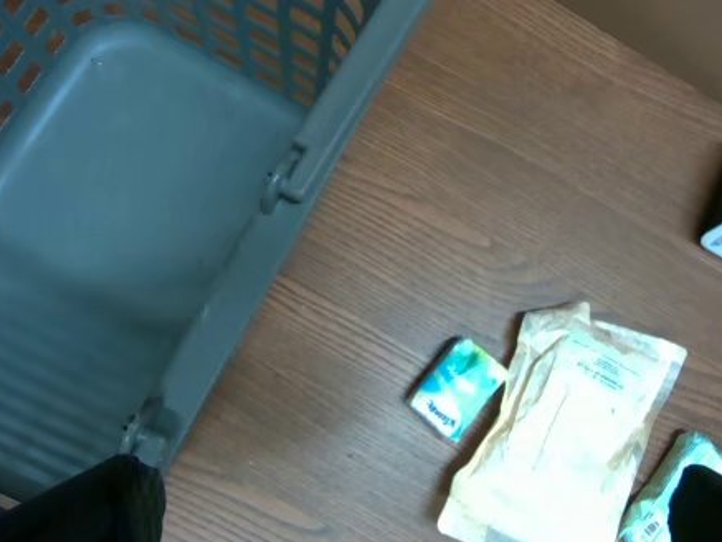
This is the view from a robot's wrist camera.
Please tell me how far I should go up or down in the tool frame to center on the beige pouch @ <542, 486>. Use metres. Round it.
0.26 metres down.
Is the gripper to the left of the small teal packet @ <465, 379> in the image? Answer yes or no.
Yes.
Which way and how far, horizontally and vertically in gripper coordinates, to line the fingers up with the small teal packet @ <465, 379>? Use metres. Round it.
0.04 metres right and 0.18 metres down.
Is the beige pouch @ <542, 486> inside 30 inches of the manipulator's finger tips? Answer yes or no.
Yes.
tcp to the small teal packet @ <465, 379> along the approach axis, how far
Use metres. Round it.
0.30 metres.
